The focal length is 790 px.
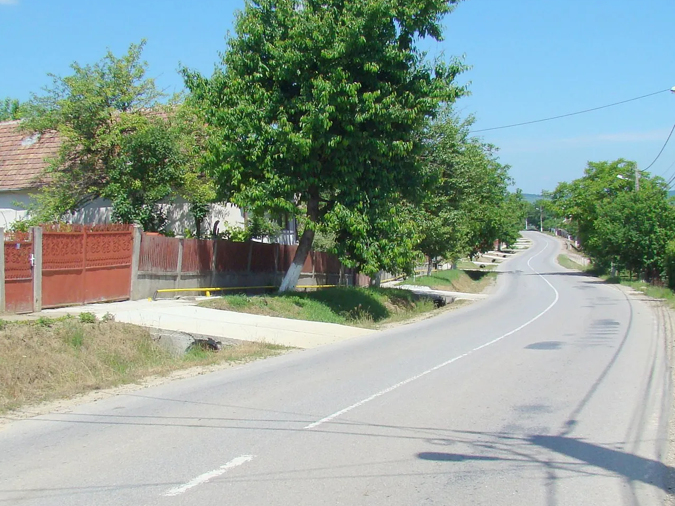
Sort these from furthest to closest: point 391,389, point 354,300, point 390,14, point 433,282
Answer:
1. point 433,282
2. point 354,300
3. point 390,14
4. point 391,389

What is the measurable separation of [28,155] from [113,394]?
2184 cm

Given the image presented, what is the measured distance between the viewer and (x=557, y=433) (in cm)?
932

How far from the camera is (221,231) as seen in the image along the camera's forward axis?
99.6 ft

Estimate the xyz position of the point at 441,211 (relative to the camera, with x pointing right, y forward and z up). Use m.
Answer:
(5.10, 39.10, 2.02)

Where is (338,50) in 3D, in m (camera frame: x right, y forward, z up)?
(0.01, 21.02, 5.36)

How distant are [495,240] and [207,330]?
53.9 m

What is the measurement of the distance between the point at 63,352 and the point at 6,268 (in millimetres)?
3948

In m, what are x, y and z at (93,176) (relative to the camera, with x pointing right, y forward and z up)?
(-8.12, 26.15, 2.54)

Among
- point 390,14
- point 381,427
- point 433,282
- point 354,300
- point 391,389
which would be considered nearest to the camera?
point 381,427

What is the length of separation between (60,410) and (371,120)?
13.9 metres

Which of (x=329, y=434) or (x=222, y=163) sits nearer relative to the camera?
(x=329, y=434)

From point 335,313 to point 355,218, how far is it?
150 inches

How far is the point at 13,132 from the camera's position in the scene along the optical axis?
32651 mm

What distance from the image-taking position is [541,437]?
29.7 ft

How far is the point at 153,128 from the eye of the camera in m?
24.3

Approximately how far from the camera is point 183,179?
2528 cm

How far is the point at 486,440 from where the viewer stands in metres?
8.79

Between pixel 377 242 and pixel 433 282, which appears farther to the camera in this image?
pixel 433 282

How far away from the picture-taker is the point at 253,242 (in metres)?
28.1

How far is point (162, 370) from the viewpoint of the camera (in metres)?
13.6

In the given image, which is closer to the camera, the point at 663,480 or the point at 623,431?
the point at 663,480

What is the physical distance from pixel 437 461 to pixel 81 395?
19.5ft
